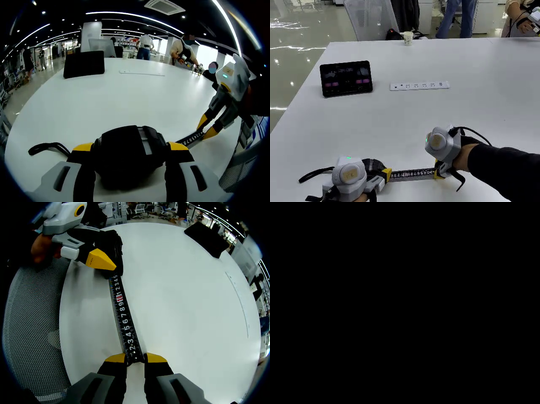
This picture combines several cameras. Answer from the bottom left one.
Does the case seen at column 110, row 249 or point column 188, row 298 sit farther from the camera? point column 188, row 298
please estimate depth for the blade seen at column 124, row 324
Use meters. 0.121
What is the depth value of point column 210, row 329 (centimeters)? 13.7
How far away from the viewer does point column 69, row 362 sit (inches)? 4.6
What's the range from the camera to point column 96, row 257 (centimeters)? 11.1
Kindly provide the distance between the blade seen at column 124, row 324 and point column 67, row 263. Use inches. 11.2
